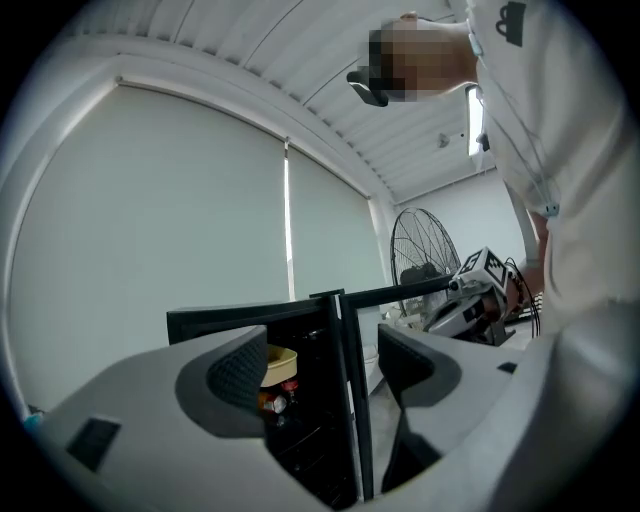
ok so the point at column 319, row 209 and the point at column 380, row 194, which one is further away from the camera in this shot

point at column 380, row 194

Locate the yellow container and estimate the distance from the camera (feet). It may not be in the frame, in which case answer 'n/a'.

column 279, row 358, 1.1 feet

